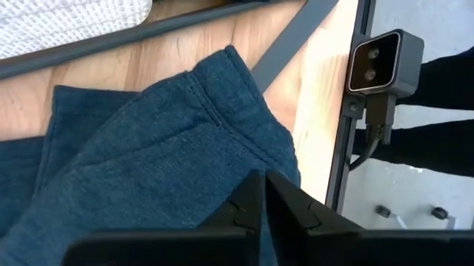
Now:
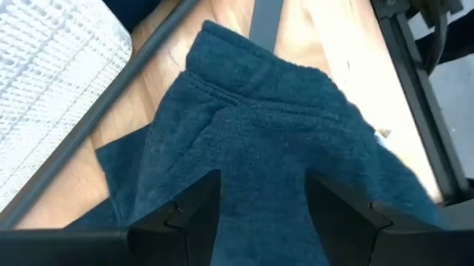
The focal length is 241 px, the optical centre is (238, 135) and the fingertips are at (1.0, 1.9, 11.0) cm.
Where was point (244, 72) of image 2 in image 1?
[238, 103]
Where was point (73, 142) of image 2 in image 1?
[32, 64]
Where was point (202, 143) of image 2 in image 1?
[176, 143]
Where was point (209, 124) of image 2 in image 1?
[189, 130]
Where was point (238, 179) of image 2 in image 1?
[192, 187]
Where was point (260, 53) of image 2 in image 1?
[256, 96]
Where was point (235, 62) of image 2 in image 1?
[236, 92]
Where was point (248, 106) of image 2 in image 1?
[227, 132]
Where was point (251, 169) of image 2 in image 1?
[207, 185]
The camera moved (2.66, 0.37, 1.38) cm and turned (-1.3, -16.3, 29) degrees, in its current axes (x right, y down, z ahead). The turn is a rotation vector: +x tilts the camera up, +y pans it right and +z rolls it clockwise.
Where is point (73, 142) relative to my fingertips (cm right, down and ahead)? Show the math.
In image 1: (32, 64)
Lens distortion: small
With the camera's turn undone = (32, 64) rotated by (1.3, 16.3, -29) degrees = (120, 146)
Parallax in x = 120 - 73 = 47 px
Pixels from centre = 120 - 238 = -118 px
Depth = (focal length * move right - pixels from centre * move ahead) / parallax = (241 * 2.66 - (-118) * 1.38) / 47 = (641.06 - (-162.84)) / 47 = 803.9 / 47 = 17.1 cm
Right of the camera ≈ -11.9 cm
Down from the camera ≈ 0.5 cm
From the fingertips = (right, down, depth) - fingertips = (-11.9, 0.5, 17.1) - (1.0, 1.9, 11.0) = (-12.9, -1.4, 6.1) cm
Would the fingertips close on that exact spot? no
